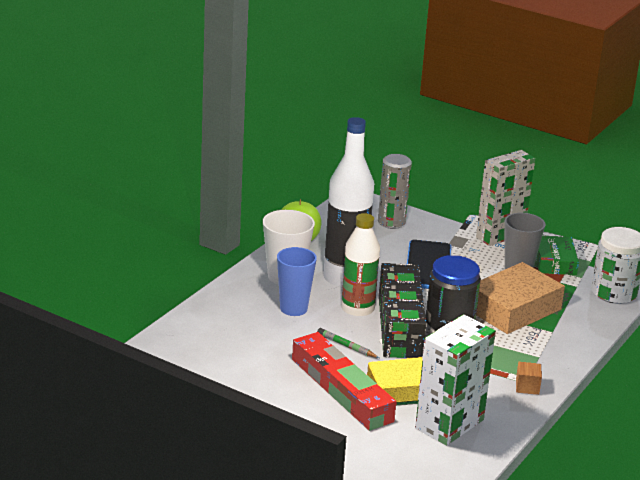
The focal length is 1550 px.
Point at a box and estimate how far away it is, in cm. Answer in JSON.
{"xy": [518, 297], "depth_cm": 261.1}
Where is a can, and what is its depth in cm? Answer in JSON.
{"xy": [394, 191], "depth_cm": 285.3}
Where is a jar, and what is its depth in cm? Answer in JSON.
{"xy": [617, 266], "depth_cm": 266.5}
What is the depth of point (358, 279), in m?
2.589
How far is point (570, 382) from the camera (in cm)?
248.7
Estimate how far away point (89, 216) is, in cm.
424.8
